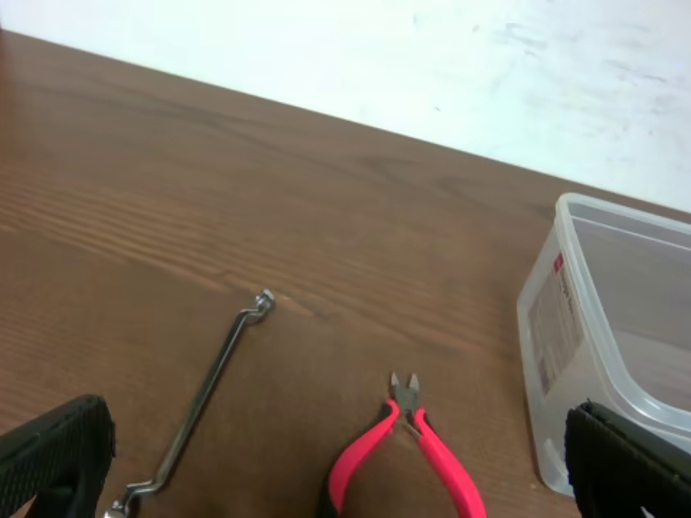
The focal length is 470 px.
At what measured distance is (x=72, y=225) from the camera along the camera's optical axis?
1.151ft

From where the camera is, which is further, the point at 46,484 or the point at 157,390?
the point at 157,390

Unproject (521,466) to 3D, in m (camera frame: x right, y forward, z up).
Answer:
(0.103, 0.273, -0.122)

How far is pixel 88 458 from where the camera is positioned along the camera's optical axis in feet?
0.284

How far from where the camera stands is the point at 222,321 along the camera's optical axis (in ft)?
1.018

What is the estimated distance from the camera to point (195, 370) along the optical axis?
277mm

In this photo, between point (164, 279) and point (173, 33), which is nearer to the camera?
point (164, 279)

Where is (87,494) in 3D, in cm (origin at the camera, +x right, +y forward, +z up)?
(-4.9, 8.6, -4.4)

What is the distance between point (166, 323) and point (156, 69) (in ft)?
1.399

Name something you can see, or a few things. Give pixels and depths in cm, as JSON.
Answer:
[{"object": "bent metal wrench", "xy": [212, 382], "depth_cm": 27.3}, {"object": "white wall", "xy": [455, 72], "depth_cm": 52.6}]

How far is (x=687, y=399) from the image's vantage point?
13.33 inches

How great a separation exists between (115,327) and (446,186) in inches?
14.29

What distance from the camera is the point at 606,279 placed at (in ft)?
1.201

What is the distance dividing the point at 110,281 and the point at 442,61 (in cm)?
41.2

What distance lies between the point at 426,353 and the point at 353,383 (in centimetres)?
6.2

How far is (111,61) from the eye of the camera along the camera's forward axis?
0.595 meters

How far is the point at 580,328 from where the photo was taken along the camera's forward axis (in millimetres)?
243

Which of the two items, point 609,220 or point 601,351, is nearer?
point 601,351
